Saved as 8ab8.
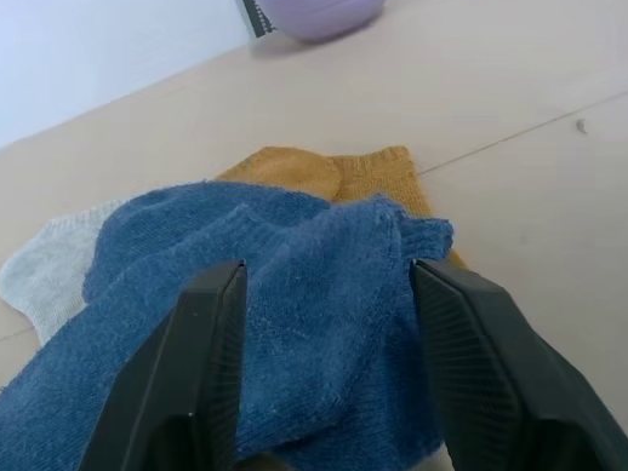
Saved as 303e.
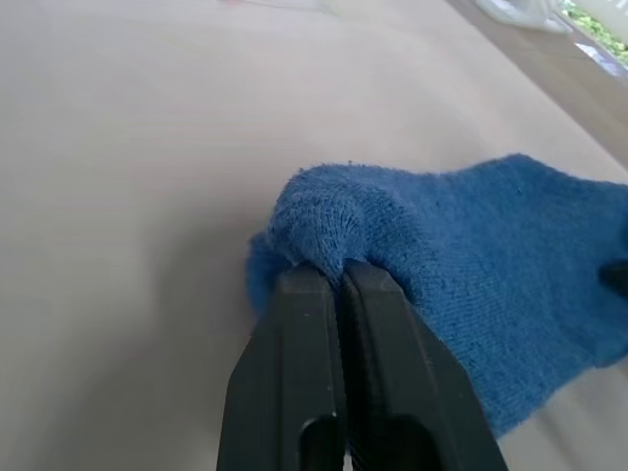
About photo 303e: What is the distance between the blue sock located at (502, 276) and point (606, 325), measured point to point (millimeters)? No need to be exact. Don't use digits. sixty-two millimetres
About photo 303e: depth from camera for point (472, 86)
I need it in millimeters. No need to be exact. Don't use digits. three hundred seventeen millimetres
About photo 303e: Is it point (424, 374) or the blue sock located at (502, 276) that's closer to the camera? point (424, 374)
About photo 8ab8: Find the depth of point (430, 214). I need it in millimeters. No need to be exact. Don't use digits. one hundred sixty-one millimetres
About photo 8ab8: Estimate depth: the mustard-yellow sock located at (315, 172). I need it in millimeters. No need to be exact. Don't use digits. two hundred six millimetres
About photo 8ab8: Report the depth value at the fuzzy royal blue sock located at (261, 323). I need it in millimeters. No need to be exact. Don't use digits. one hundred twenty millimetres
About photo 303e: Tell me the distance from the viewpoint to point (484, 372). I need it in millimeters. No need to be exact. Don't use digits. one hundred sixteen millimetres
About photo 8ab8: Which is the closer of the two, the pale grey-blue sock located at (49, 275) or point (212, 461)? point (212, 461)
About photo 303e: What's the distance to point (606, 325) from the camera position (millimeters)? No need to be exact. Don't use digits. one hundred seventy-five millimetres
